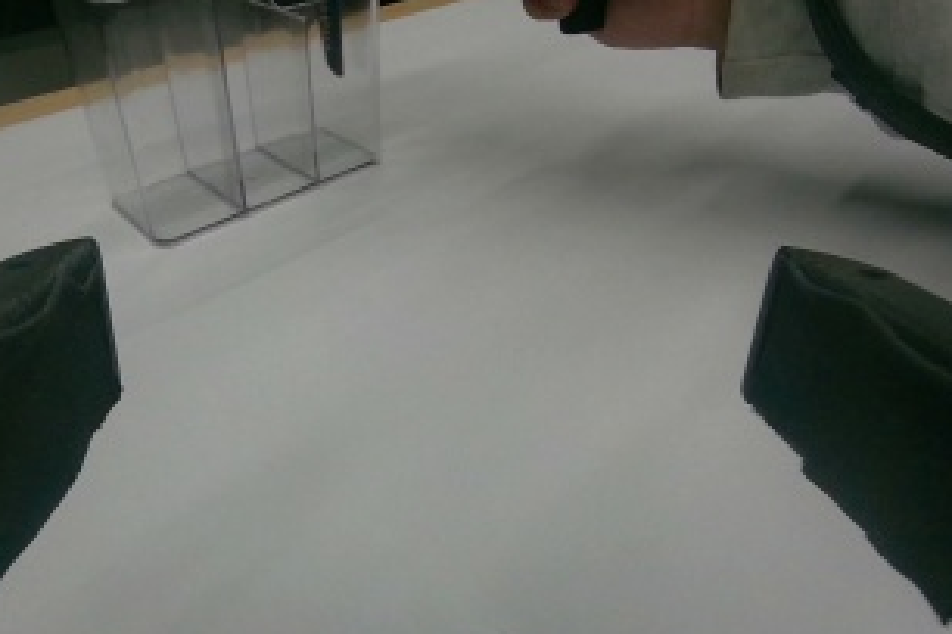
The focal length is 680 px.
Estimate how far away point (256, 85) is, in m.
0.285
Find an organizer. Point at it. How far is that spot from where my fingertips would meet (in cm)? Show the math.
Where the fingertips would meet: pixel (443, 310), depth ≈ 11.2 cm
Organizer: pixel (228, 119), depth ≈ 28.1 cm
Forward = object depth − fingertip depth = 28.1 − 11.2 = 16.9 cm
Right of the fingertips ≈ -7.4 cm
Down from the fingertips ≈ -7.7 cm
Straight-line distance = √(forward² + right² + down²) = √(16.9² + (-7.4)² + (-7.7)²) = 20.0 cm
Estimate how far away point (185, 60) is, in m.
0.260
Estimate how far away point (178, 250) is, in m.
0.294
